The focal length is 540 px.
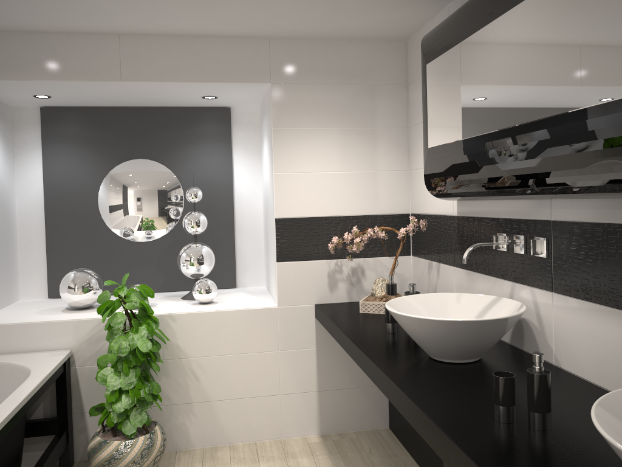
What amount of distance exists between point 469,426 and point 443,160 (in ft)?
4.02

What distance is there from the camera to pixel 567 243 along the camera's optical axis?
198cm

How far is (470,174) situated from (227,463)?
2.17 metres

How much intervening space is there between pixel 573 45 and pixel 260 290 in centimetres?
292

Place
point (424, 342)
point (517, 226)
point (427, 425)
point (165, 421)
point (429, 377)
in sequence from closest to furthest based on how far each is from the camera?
1. point (427, 425)
2. point (429, 377)
3. point (424, 342)
4. point (517, 226)
5. point (165, 421)

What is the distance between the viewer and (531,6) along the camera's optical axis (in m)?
1.70

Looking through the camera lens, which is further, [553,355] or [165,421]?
[165,421]

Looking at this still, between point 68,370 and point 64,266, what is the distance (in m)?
1.04

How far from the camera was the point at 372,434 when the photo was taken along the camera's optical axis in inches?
136

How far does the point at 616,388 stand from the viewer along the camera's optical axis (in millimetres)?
1757

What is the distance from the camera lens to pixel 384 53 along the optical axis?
3.48 meters

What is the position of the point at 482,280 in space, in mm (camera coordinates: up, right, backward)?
(-311, 833, -2613)

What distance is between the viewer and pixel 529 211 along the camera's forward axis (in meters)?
2.21

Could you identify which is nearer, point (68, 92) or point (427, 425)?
point (427, 425)

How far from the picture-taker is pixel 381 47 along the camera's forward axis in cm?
348

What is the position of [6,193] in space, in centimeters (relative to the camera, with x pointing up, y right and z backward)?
(16, -211, -372)

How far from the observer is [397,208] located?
352 centimetres

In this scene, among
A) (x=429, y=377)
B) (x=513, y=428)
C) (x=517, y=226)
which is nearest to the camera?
(x=513, y=428)

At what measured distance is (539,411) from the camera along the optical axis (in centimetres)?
150

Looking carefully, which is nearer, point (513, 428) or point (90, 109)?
point (513, 428)

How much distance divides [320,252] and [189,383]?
3.74ft

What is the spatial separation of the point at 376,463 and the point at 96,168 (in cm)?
277

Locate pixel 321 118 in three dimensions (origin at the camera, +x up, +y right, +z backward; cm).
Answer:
(62, 6, -342)
